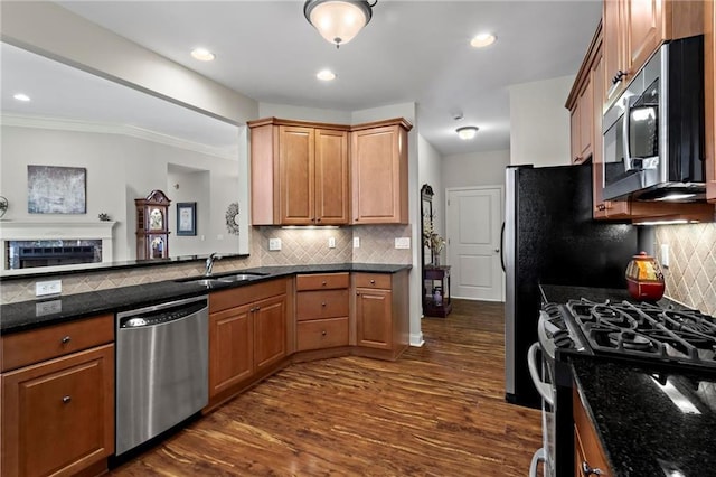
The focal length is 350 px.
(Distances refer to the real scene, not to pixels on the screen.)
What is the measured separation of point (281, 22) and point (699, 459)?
286 centimetres

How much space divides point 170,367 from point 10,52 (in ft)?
10.5

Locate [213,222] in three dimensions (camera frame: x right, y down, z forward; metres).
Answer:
(-3.05, -0.34, 7.38)

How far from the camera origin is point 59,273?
2182mm

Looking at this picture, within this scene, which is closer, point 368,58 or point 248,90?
point 368,58

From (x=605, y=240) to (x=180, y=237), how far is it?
7.43m

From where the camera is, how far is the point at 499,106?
4141 millimetres

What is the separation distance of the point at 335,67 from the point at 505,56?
1.45 m

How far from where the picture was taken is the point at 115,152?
539 cm

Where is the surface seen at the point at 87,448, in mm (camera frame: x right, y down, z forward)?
(-1372, 1065, 1778)

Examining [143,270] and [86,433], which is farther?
[143,270]

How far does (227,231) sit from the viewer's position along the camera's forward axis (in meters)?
7.60

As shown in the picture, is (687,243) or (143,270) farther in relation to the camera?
(143,270)

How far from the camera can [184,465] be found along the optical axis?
195 cm

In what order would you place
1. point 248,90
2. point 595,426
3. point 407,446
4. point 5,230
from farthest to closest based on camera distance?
point 5,230
point 248,90
point 407,446
point 595,426

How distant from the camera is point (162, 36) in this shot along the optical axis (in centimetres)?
258

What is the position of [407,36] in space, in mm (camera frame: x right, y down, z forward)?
(372, -1510, 2619)

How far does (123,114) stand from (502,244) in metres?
5.20

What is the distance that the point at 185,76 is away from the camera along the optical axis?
3090mm

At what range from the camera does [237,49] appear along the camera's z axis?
9.16ft

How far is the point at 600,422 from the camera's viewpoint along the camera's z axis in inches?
29.3

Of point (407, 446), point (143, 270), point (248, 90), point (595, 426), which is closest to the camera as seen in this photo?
point (595, 426)

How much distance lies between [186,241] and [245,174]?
442cm
